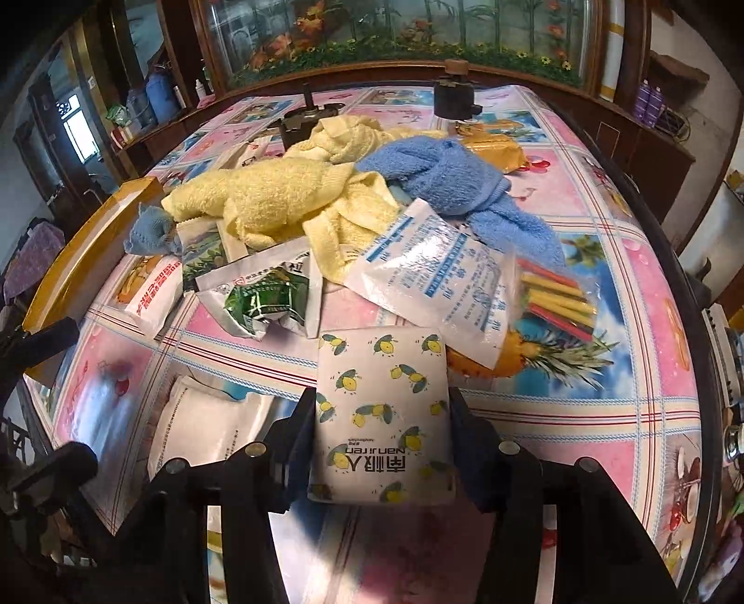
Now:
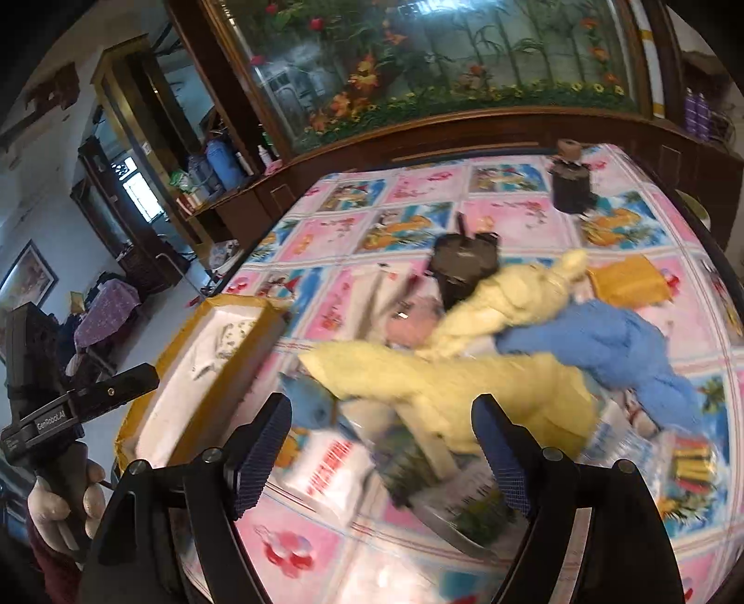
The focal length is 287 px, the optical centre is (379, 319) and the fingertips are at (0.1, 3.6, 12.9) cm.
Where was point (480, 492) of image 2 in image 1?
[259, 274]
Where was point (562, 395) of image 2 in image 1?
[363, 197]
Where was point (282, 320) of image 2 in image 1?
[165, 195]
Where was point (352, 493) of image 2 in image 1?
[167, 304]
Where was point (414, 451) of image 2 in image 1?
[216, 248]
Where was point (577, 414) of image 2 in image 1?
[375, 212]
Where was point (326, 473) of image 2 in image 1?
[153, 289]
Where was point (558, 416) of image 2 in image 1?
[353, 213]
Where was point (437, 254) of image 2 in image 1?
[287, 120]
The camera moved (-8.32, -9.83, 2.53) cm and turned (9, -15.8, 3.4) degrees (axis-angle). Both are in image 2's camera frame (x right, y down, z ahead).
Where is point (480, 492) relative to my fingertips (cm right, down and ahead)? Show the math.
In image 1: (259, 274)
Lens distortion: too large to triangulate
Depth by eye ≈ 13.8 cm
Right of the camera ≈ 5.9 cm
Down from the camera ≈ 10.1 cm
From the fingertips = (right, down, depth) − fingertips = (5.9, 10.1, 13.8) − (0.1, 3.6, 12.9) = (5.8, 6.5, 0.9) cm
Between the fingers? no
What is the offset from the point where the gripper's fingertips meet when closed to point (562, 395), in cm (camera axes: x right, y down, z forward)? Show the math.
In image 1: (363, 197)
Lens distortion: too large to triangulate
Depth by eye ≈ 14.6 cm
Right of the camera ≈ 11.3 cm
Down from the camera ≈ 4.6 cm
From the fingertips = (right, down, depth) − fingertips = (11.3, 4.6, 14.6) − (0.1, 3.6, 12.9) = (11.2, 1.0, 1.7) cm
Between the fingers? no
